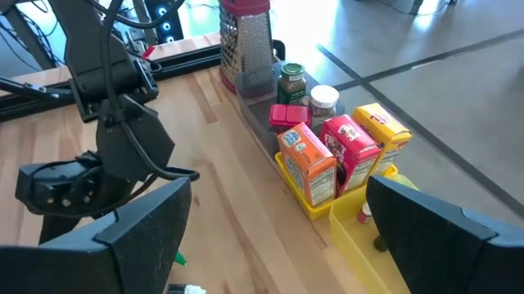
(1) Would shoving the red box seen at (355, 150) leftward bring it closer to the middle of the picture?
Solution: Yes
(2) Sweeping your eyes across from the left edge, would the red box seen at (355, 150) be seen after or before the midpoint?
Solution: After
